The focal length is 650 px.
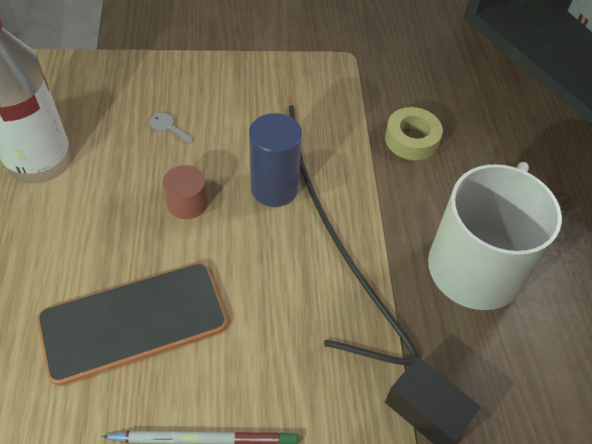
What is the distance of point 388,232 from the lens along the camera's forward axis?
0.611 m

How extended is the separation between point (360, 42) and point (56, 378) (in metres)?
0.491

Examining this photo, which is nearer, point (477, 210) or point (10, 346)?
point (10, 346)

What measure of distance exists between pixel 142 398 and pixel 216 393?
56mm

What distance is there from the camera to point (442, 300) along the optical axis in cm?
57.1

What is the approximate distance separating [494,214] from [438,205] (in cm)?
6.0

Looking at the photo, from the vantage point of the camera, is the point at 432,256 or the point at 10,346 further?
the point at 432,256

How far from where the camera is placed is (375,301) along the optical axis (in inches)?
22.11

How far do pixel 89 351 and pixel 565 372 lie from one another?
38.8cm

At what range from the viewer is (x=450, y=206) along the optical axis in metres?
0.521

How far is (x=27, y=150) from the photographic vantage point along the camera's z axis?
59.0cm

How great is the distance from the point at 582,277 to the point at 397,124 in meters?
0.233

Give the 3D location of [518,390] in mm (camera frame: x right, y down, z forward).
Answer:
(182, 138, 525)

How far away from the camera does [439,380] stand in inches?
19.43

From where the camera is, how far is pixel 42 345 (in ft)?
1.726

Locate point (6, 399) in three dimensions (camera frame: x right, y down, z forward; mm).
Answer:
(-218, 134, 508)

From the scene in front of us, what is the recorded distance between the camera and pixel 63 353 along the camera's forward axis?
522mm

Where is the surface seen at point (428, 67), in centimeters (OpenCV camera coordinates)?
(15.3, -17.8, 74.6)

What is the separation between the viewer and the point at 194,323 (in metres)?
0.540

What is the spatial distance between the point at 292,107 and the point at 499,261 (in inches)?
11.43
